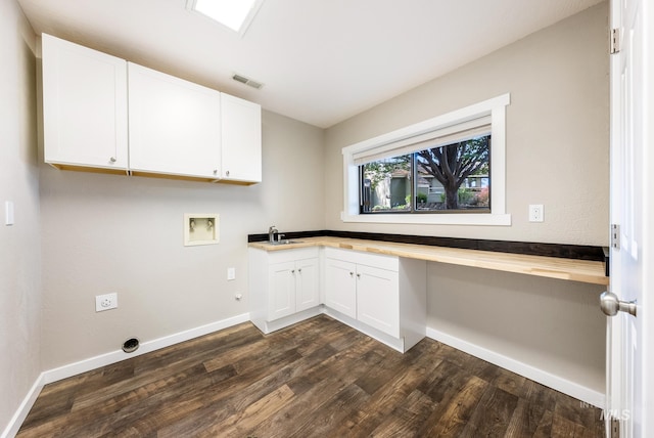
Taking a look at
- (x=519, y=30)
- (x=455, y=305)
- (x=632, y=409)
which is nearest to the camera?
(x=632, y=409)

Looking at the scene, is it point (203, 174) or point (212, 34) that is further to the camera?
point (203, 174)

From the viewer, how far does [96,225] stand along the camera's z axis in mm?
1889

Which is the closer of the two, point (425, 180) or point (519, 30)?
point (519, 30)

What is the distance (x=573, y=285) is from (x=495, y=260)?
516 mm

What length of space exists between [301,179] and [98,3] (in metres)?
2.15

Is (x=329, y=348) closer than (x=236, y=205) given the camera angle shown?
Yes

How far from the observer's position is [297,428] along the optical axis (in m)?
1.35

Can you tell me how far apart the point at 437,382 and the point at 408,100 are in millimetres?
2397

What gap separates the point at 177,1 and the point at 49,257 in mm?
1898

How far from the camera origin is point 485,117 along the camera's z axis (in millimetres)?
1954

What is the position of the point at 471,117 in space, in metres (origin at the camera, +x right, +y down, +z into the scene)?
(1.17, -0.83, 2.01)

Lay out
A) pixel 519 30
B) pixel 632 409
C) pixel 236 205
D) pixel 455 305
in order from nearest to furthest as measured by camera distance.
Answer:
pixel 632 409
pixel 519 30
pixel 455 305
pixel 236 205

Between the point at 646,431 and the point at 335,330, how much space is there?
7.20ft

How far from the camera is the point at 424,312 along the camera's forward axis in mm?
2268

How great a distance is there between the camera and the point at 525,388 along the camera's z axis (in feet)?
5.32

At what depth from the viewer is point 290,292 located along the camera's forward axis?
251 cm

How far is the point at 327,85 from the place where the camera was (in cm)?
235

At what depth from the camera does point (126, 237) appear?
2008 millimetres

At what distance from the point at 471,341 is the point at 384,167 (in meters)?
1.90

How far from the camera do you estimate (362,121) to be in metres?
2.91

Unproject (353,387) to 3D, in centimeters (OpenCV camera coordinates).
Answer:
(18, 113, 166)

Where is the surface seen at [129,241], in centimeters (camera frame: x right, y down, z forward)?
(-162, 18, 202)
